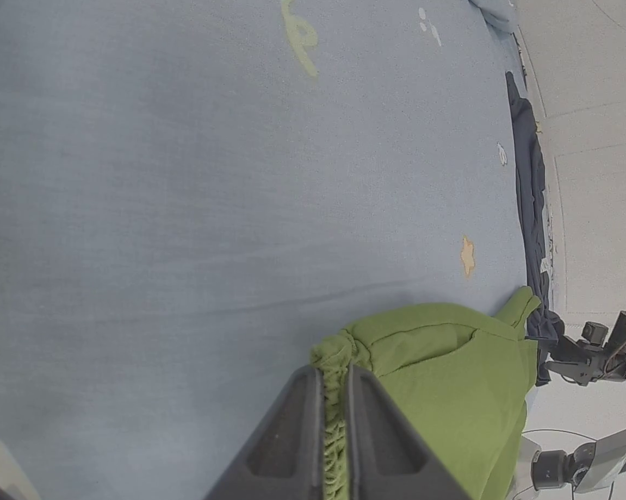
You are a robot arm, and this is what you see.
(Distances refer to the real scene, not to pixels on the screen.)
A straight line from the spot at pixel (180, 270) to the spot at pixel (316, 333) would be seven centimetres long.
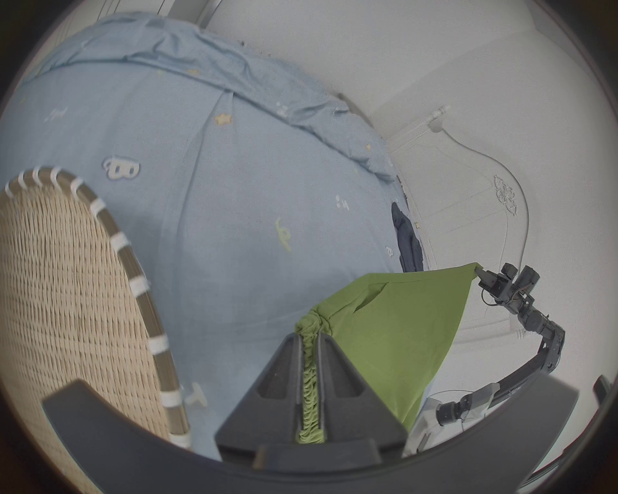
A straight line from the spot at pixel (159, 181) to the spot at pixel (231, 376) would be twenty-three centimetres long.
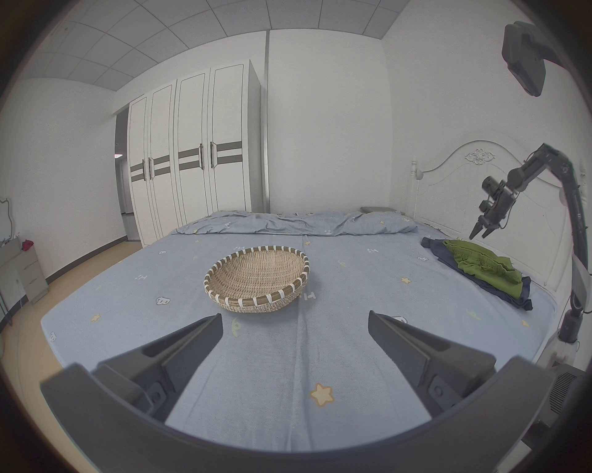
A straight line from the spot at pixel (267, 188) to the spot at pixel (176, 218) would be one hundred eight centimetres long.
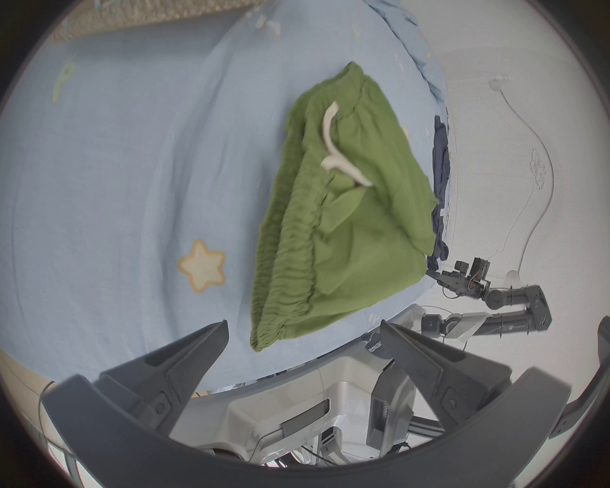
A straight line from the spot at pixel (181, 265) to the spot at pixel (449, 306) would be one hundred six centimetres long.
